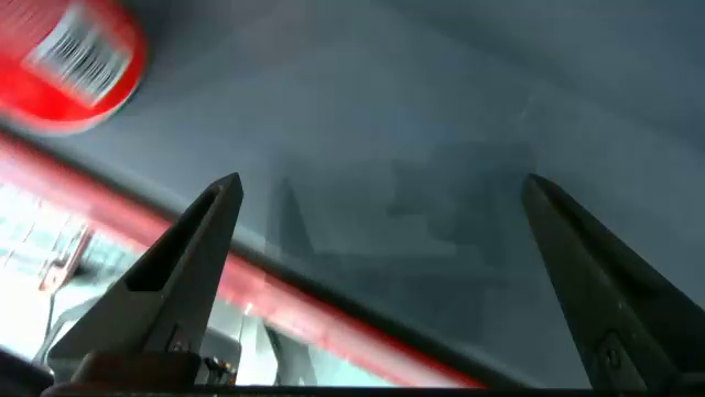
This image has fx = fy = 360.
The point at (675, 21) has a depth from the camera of 8 in.
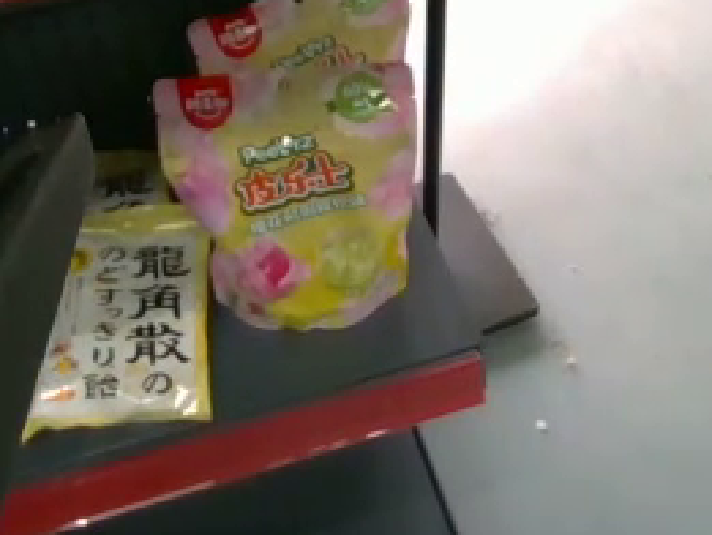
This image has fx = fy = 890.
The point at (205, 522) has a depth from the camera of 42 in.
